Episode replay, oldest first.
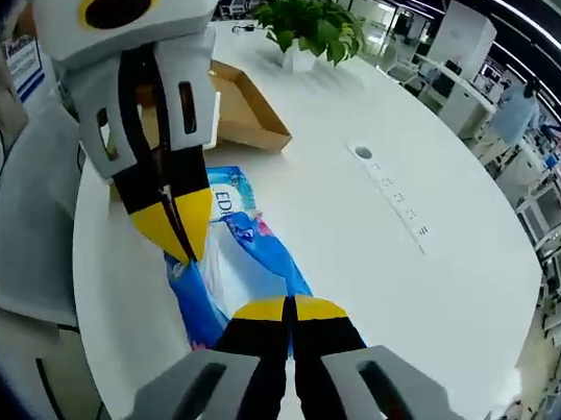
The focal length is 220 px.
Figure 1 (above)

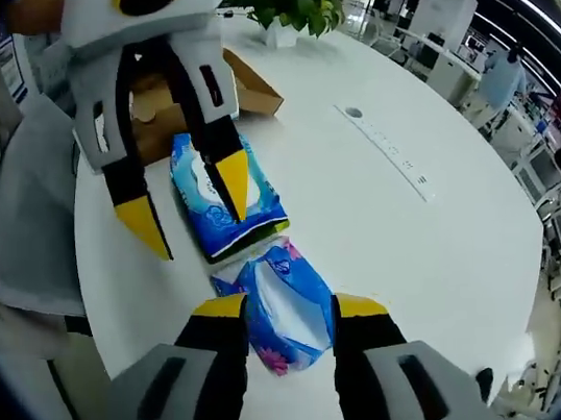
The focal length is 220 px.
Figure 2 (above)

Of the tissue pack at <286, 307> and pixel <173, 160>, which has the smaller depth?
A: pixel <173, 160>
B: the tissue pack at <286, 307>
B
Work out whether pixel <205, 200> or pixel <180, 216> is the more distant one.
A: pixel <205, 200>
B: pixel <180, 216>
B
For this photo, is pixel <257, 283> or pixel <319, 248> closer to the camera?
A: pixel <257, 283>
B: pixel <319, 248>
A
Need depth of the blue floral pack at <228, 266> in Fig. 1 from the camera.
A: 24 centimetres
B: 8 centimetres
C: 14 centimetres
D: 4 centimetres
C
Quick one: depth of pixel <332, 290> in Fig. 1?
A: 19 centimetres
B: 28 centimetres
B
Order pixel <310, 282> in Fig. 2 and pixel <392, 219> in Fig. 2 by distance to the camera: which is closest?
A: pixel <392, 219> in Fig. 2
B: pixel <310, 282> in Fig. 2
B
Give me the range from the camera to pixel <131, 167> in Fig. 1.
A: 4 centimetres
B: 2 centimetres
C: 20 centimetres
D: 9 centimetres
D
